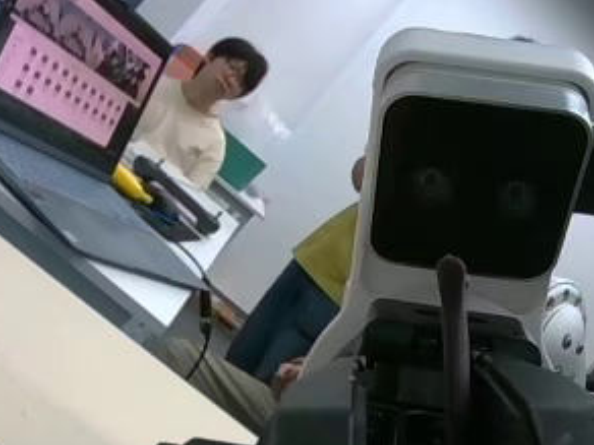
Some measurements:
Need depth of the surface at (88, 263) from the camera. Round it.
0.87m
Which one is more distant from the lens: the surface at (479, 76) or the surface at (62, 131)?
the surface at (62, 131)
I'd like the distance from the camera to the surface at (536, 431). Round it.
0.07m
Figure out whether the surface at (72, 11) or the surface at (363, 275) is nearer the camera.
the surface at (363, 275)
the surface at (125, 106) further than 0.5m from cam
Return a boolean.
true
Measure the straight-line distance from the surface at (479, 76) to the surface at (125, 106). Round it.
1.01m
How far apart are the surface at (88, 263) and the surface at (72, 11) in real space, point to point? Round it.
0.33m
